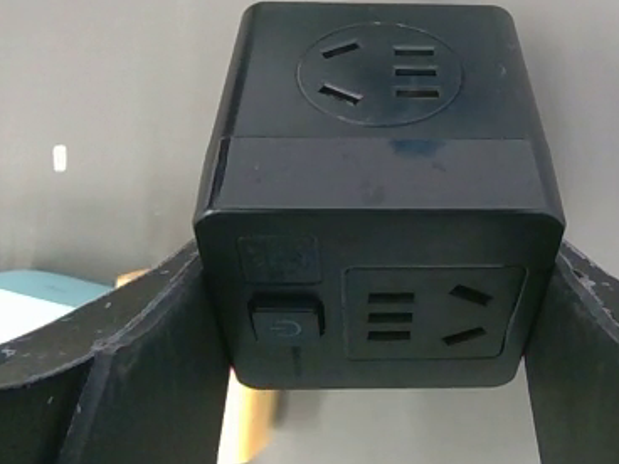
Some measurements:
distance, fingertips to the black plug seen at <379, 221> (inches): 1.9
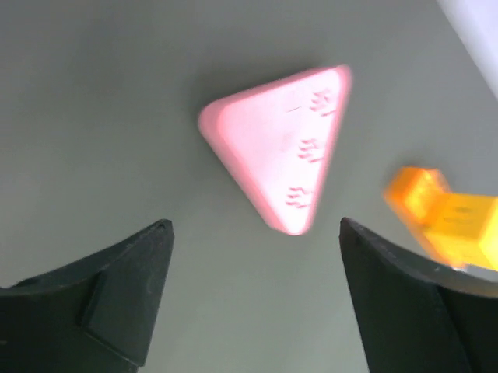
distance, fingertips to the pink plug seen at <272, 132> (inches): 3.9
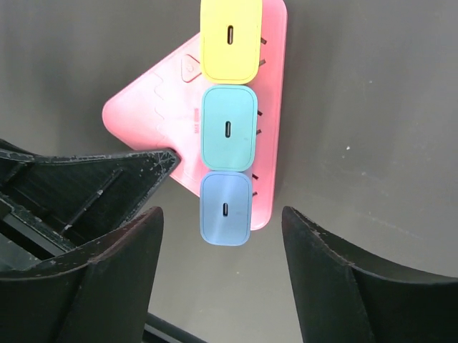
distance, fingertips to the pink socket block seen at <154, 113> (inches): 3.1
